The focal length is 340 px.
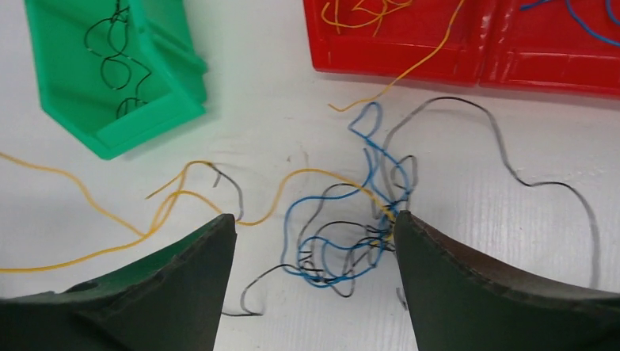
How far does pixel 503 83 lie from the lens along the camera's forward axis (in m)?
0.217

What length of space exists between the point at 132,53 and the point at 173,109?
4.66 inches

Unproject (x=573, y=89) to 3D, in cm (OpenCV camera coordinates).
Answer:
(16.0, -5.2, 20.2)

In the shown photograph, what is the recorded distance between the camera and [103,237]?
36.1 cm

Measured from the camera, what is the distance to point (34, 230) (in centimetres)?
39.8

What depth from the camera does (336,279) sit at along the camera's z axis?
27.3 centimetres

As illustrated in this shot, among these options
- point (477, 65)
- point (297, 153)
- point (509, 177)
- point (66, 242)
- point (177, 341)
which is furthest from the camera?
point (66, 242)

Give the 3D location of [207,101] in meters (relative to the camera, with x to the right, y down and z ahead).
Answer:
(-0.099, -0.072, 0.334)

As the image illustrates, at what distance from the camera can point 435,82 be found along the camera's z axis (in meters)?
0.239

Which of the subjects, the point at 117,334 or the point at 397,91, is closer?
the point at 117,334

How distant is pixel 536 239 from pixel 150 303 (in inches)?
9.70

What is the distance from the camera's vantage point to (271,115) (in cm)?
30.9

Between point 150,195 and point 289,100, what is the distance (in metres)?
0.171

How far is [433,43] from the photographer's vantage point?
8.80 inches

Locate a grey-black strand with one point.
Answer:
(529, 184)

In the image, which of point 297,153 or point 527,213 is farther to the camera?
point 297,153

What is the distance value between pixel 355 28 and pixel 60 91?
0.858 feet

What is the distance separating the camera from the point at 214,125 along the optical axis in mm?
328
